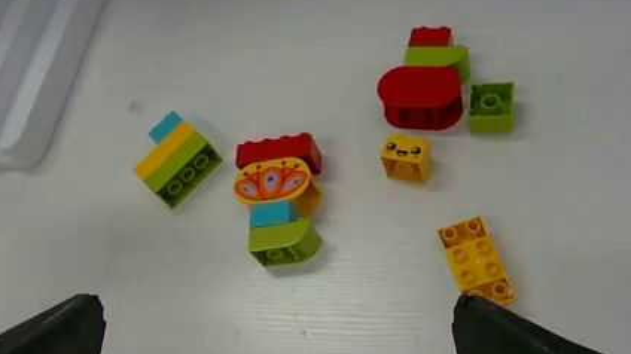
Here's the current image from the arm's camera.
Horizontally in the frame, is the small yellow face cube at (407, 153) to the right or left of the hand? Answer: right
in this photo, which way does the blue brick at (271, 213) have to slide to end up at the small yellow face cube at (407, 153): right or left? Answer: right
Assuming the small yellow face cube at (407, 153) stays put, should the blue brick at (271, 213) be carried down or up in the picture to reach it? Answer: up
